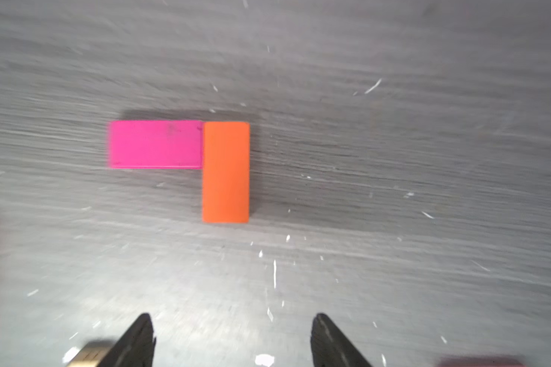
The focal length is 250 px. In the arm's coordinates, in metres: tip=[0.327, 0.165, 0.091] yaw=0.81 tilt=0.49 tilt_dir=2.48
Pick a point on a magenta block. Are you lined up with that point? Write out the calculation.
Magenta block: at (146, 144)
Where the gripper would land: (245, 264)
Error right in the picture ≈ -0.061 m
Error up in the picture ≈ 0.073 m
Picture right, in the arm's axes = (cos(yaw), sin(yaw)) = (cos(0.81), sin(0.81)) = (0.689, 0.724)
Picture up, in the arm's axes = (-sin(yaw), cos(yaw)) = (-0.724, 0.689)
Move = error right × picture right + error up × picture up = -0.061 × (0.689, 0.724) + 0.073 × (-0.724, 0.689) = (-0.095, 0.006) m
Target = tip + move = (0.327, 0.165) + (-0.095, 0.006) = (0.232, 0.171) m
Distance to move = √((-0.095)² + 0.006²) = 0.095 m
Lined up (within 0.02 m)? 0.095 ≥ 0.02, so no
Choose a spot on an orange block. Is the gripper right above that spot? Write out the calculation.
Orange block: at (226, 137)
Where the gripper would land: (245, 264)
Error right in the picture ≈ -0.012 m
Error up in the picture ≈ 0.077 m
Picture right, in the arm's axes = (cos(yaw), sin(yaw)) = (cos(0.81), sin(0.81)) = (0.689, 0.724)
Picture up, in the arm's axes = (-sin(yaw), cos(yaw)) = (-0.724, 0.689)
Move = error right × picture right + error up × picture up = -0.012 × (0.689, 0.724) + 0.077 × (-0.724, 0.689) = (-0.064, 0.044) m
Target = tip + move = (0.327, 0.165) + (-0.064, 0.044) = (0.263, 0.209) m
Distance to move = √((-0.064)² + 0.044²) = 0.078 m
Lined up (within 0.02 m)? 0.078 ≥ 0.02, so no
